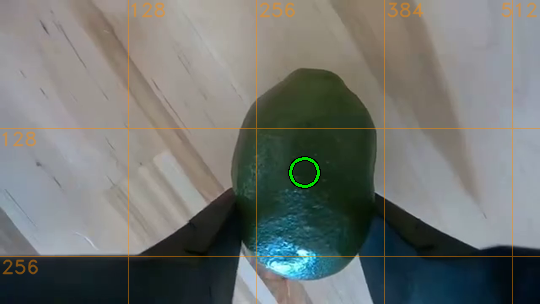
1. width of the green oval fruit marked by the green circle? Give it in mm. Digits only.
44
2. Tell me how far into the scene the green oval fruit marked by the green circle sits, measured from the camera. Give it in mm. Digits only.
77
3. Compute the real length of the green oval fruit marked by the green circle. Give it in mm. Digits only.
66
